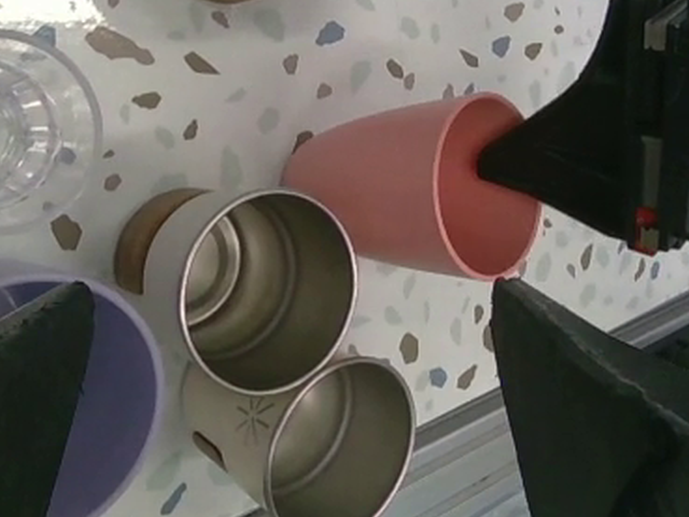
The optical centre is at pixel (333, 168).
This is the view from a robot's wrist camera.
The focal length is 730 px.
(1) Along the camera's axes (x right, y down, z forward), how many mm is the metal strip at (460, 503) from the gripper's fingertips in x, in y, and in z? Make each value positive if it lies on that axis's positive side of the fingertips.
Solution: 88, 185, 305
